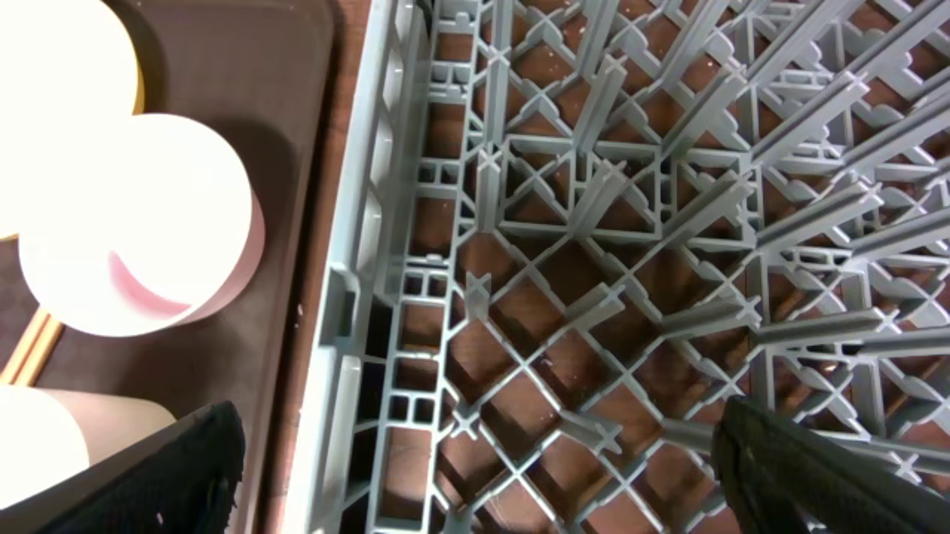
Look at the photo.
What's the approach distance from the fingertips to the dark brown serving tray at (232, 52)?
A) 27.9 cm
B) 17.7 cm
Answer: A
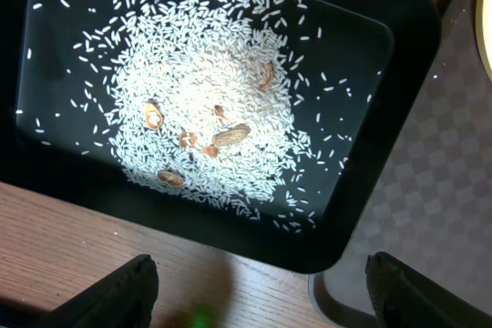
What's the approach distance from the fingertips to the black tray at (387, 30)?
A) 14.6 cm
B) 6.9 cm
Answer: A
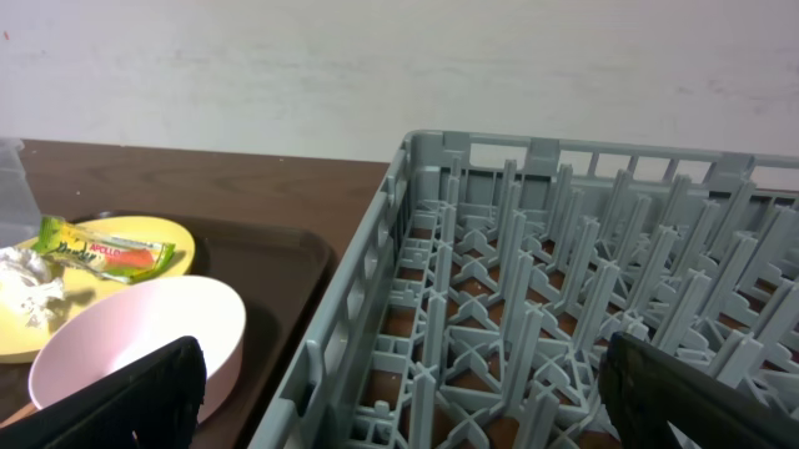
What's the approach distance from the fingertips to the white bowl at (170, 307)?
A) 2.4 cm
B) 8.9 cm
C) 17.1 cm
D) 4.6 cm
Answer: C
